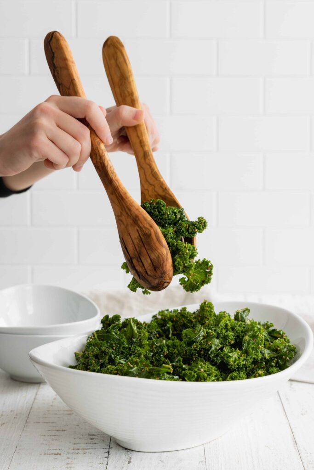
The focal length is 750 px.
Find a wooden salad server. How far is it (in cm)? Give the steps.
Pixel: (123, 206)
Edges: (48, 35), (162, 288)
Apparent size = √((162 - 48)² + (288 - 35)²) = 277 px
Actual size ≈ 29.0 cm
Distance = focal length × actual size / apparent size = 750 × 29.0 / 277 = 78.5 cm
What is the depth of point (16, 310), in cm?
107.5
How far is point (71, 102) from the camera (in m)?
0.822
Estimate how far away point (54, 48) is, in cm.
85.3
